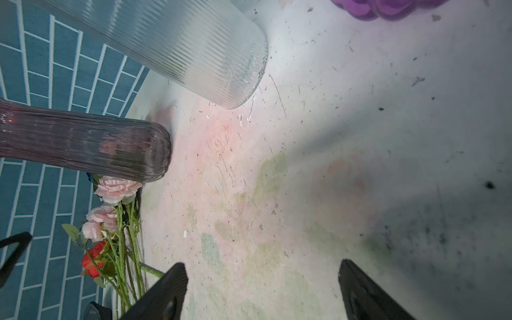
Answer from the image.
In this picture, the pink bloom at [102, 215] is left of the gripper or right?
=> left
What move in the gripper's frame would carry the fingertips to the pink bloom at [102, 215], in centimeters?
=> left 33.6, down 17.3 and forward 23.4
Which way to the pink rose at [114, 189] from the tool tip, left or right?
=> left
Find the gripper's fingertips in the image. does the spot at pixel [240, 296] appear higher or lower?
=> lower
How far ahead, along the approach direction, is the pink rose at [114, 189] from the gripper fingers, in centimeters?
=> 23.1
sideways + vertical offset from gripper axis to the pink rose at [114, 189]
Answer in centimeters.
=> left 28.4 and down 11.0
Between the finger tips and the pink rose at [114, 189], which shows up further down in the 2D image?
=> the finger tips
